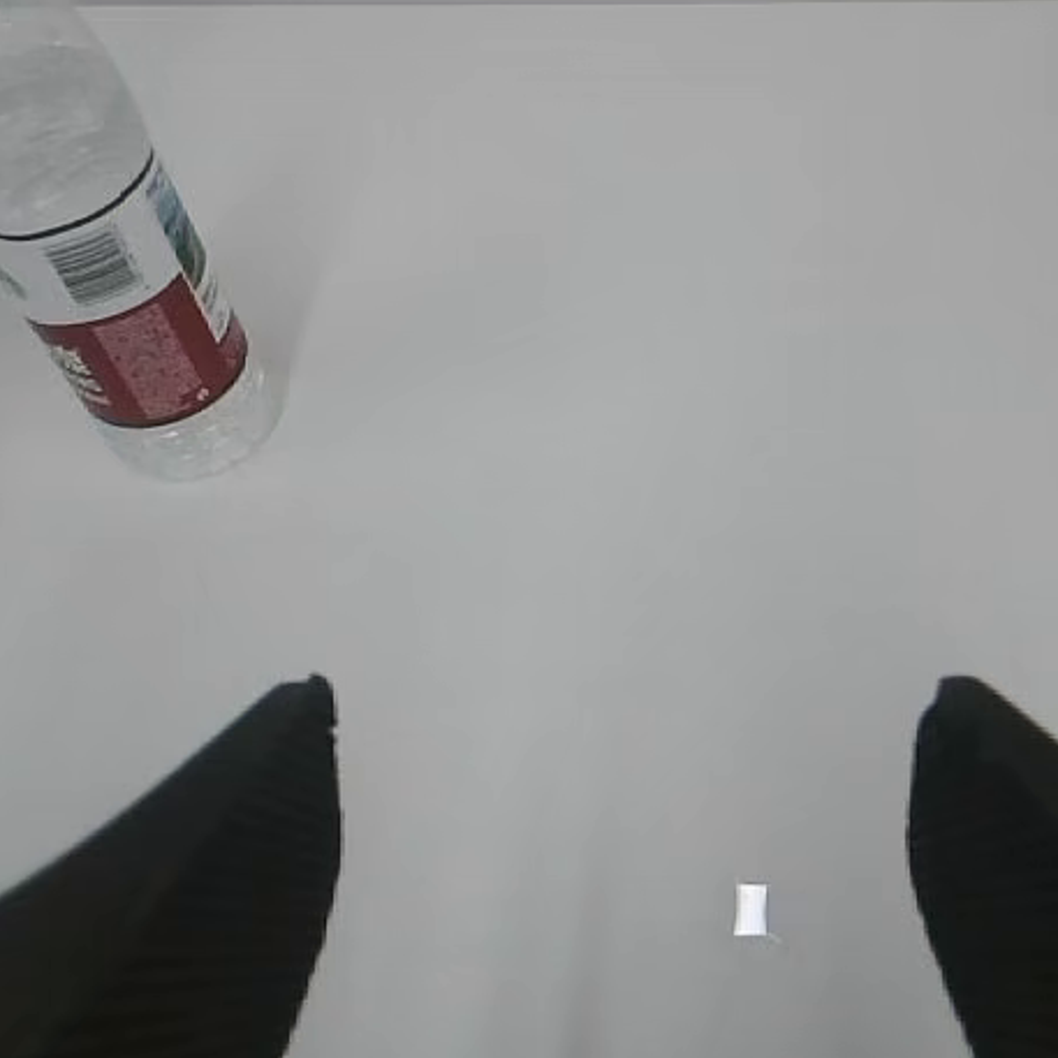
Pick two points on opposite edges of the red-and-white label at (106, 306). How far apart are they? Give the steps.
Real span: about 5.7 cm
Endpoints: (45, 339), (205, 256)
Span in the image = sqrt((205 - 45)^2 + (339 - 256)^2) = 180 px
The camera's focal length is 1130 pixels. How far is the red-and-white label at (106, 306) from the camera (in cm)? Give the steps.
Distance from the camera = focal length * real span / span in the image = 1130 * 5.7 / 180 = 35.8 cm
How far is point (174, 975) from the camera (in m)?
0.078
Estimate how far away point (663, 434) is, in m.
0.431
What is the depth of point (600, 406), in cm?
44.1
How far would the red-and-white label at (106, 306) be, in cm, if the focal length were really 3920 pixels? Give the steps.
Distance from the camera = focal length * real span / span in the image = 3920 * 5.7 / 180 = 124.1 cm
